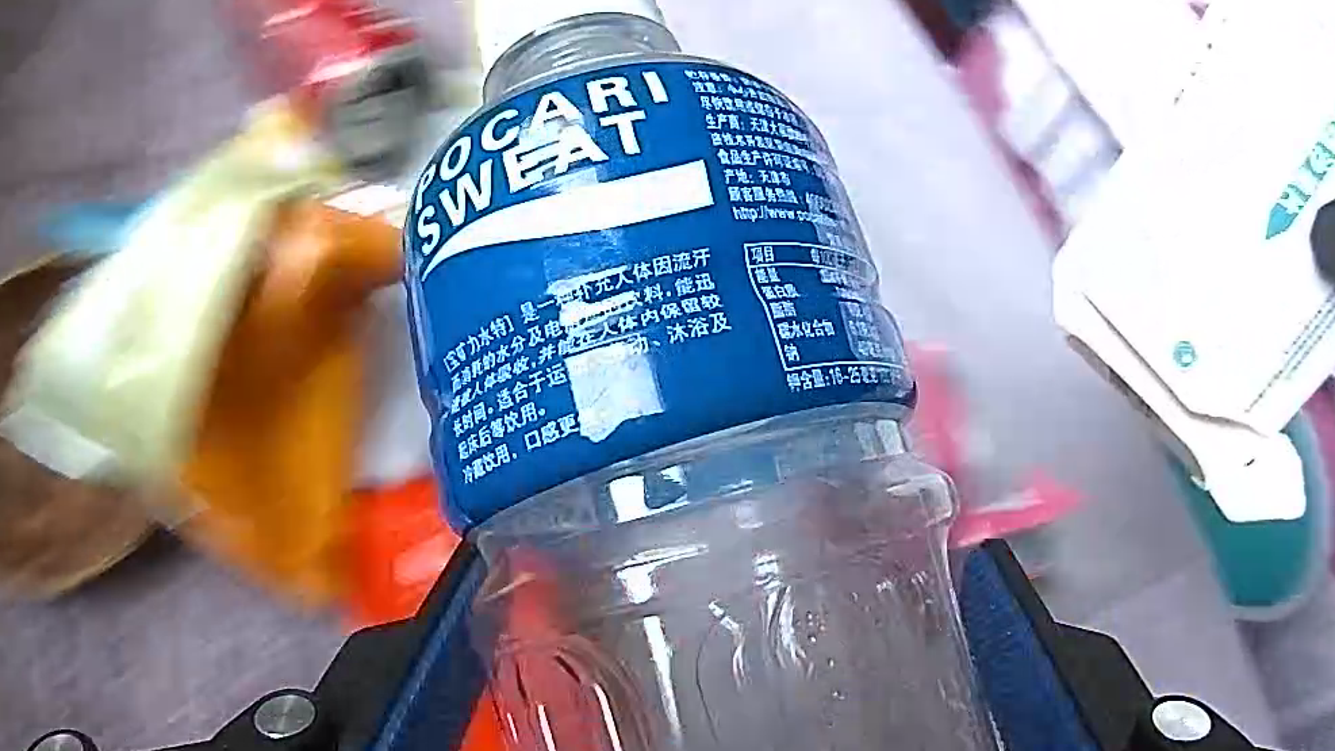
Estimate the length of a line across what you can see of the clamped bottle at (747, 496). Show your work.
Actual size ≈ 5.4 cm
Edge pixels: (481, 574), (914, 448)
Size in the image = √((914 − 481)² + (574 − 448)²) = 451 px
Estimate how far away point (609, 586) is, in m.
0.083
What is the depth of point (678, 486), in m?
0.085
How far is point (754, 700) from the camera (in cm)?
8.1
